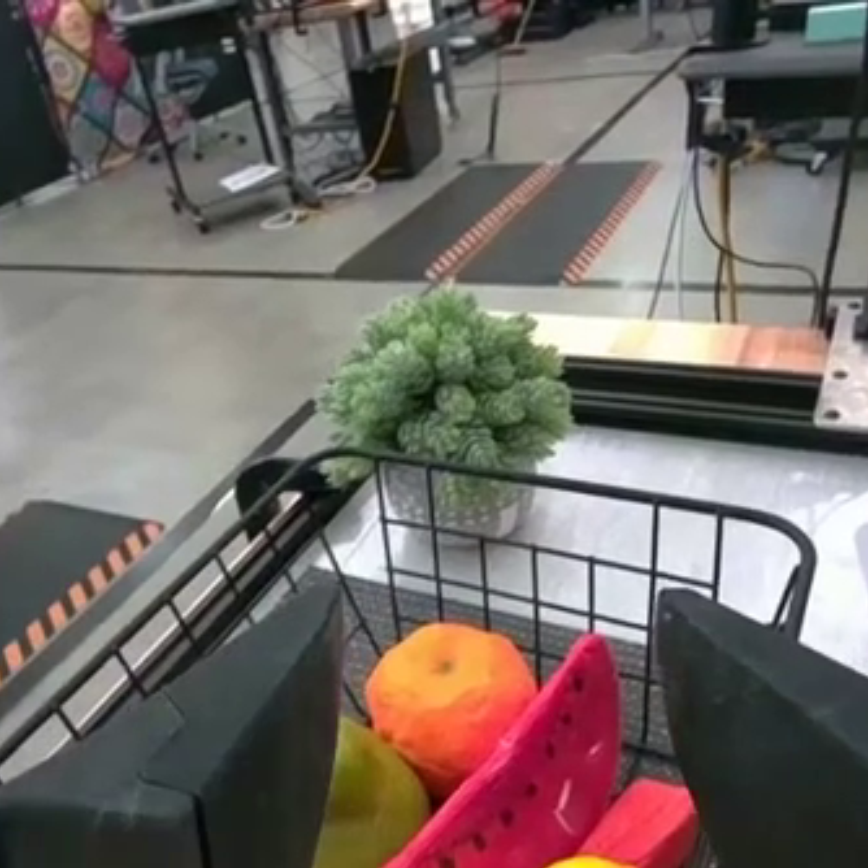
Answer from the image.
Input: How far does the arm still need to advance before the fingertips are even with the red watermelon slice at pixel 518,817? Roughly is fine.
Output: roughly 146 millimetres
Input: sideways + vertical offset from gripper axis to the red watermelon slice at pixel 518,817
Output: 23 millimetres to the right / 164 millimetres down
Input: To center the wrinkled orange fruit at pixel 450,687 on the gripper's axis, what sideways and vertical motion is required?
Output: 1 millimetre to the left, 145 millimetres down
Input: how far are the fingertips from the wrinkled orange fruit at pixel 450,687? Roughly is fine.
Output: roughly 246 millimetres
